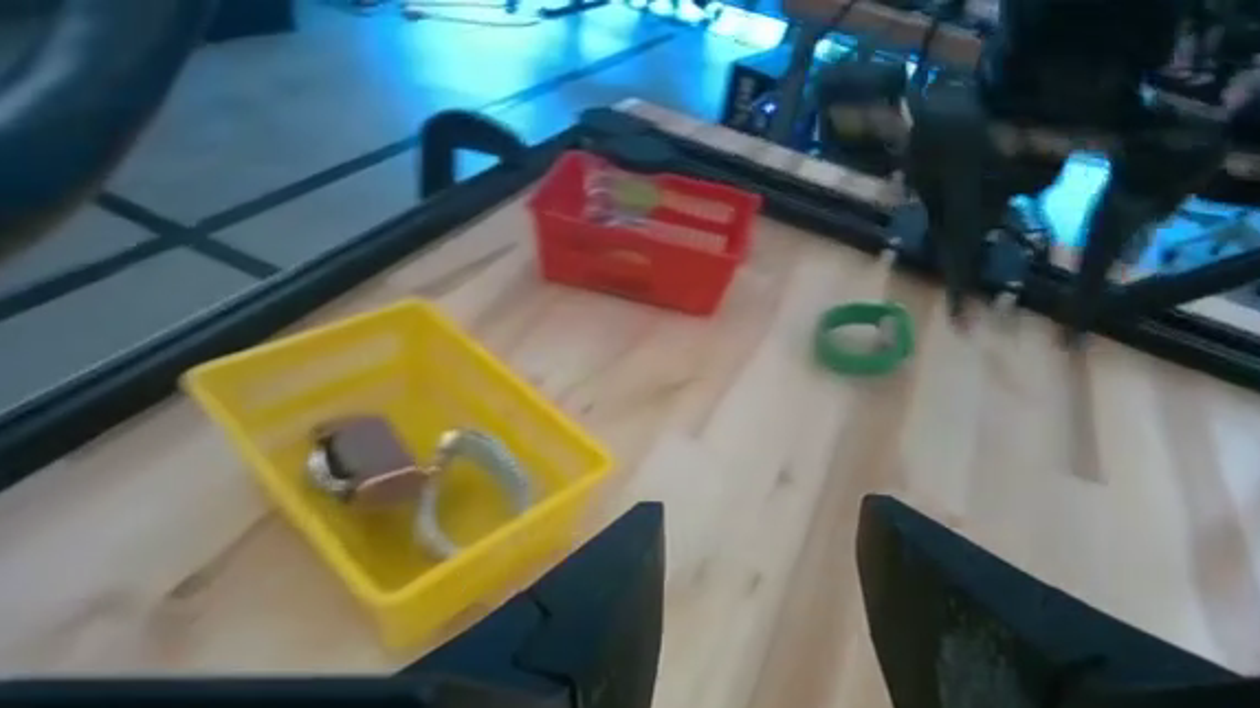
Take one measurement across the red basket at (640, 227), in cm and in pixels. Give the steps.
True size ≈ 8.3 cm
Edges: (623, 294), (652, 175)
Size in pixels = √((652 - 623)² + (294 - 175)²) = 122 px
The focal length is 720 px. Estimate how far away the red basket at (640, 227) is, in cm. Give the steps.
Depth = focal length · true size / size in pixels = 720 · 8.3 / 122 = 49.0 cm
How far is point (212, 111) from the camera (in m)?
2.508
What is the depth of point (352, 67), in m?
3.065
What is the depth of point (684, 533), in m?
0.359
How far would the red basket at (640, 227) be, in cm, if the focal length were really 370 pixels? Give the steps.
Depth = focal length · true size / size in pixels = 370 · 8.3 / 122 = 25.2 cm
